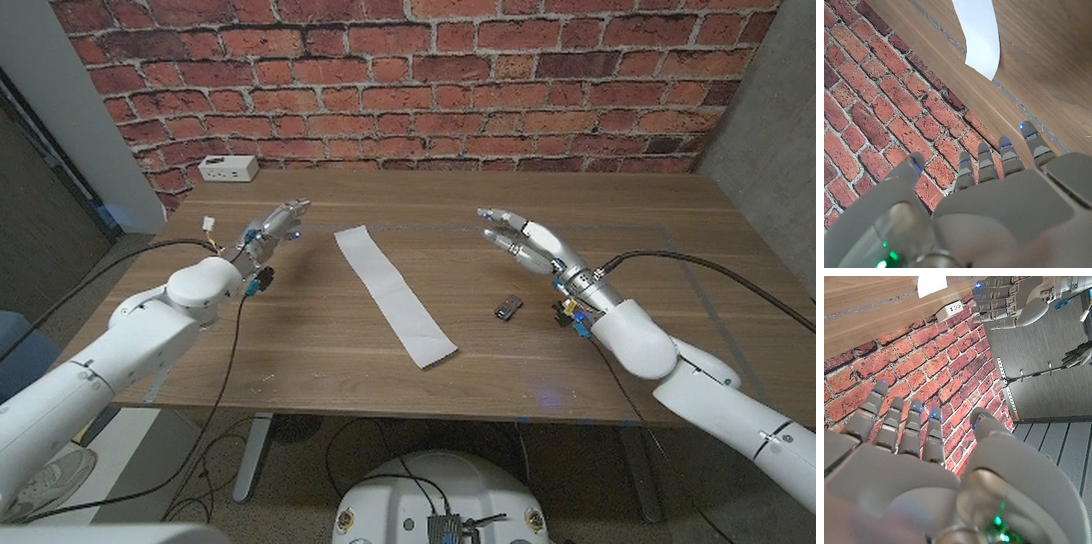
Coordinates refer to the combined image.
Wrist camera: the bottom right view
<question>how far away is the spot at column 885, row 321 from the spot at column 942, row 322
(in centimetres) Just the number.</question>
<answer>46.1</answer>
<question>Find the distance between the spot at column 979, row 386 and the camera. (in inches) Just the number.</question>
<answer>41.9</answer>
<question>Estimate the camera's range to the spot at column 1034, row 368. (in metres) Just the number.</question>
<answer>2.212</answer>
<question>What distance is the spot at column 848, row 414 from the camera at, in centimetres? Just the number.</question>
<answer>50.1</answer>
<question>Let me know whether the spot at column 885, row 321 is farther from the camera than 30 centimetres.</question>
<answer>Yes</answer>
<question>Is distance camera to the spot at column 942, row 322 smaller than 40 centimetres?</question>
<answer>No</answer>
